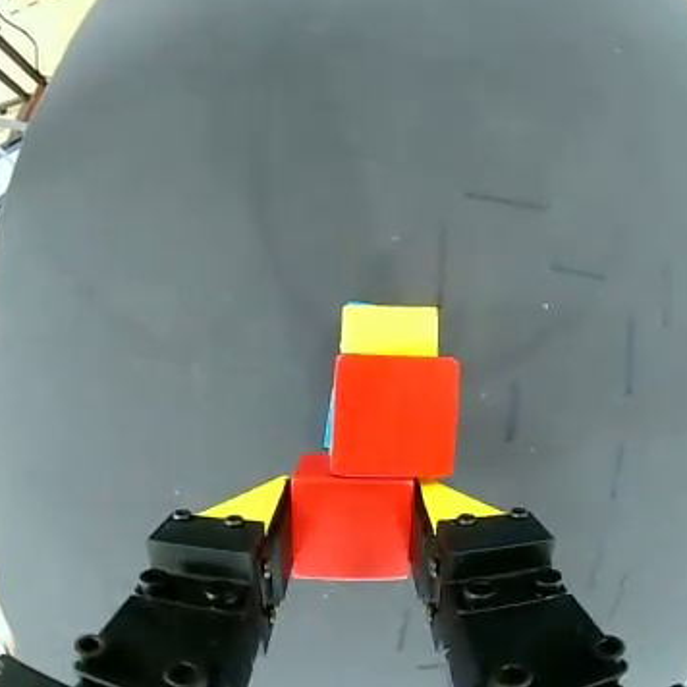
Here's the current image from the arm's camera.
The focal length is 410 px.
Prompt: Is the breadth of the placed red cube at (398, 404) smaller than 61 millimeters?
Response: yep

